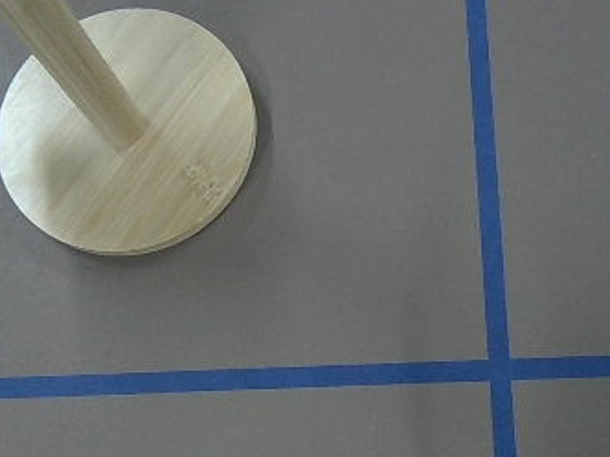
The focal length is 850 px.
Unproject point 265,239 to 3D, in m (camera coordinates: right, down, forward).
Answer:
(-0.019, 0.006, 0.418)

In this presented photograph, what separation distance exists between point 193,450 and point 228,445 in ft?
0.054

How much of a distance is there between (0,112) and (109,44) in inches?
2.48

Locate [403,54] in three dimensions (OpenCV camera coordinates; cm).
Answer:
(5.0, -8.8, 43.8)

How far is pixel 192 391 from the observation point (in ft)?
1.312

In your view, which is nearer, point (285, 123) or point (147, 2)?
point (285, 123)

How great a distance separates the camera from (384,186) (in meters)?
0.418

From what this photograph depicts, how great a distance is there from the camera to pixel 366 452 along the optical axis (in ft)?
1.253

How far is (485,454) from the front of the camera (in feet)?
1.231

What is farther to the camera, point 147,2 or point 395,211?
point 147,2

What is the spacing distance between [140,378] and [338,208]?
12.5 centimetres

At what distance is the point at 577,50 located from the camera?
0.428m

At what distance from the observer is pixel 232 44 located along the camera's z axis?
45.1cm

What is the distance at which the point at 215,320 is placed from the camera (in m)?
0.409

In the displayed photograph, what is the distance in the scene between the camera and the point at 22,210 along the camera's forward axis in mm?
425

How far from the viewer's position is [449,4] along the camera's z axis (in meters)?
0.443

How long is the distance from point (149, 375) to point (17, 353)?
0.066m

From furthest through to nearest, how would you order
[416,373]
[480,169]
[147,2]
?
[147,2] → [480,169] → [416,373]

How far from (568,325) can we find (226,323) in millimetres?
161

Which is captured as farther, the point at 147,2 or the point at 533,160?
the point at 147,2

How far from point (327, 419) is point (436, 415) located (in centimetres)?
5.0

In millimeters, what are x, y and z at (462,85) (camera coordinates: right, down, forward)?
(78, -71, 429)

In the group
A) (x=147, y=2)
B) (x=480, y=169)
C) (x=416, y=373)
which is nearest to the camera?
(x=416, y=373)
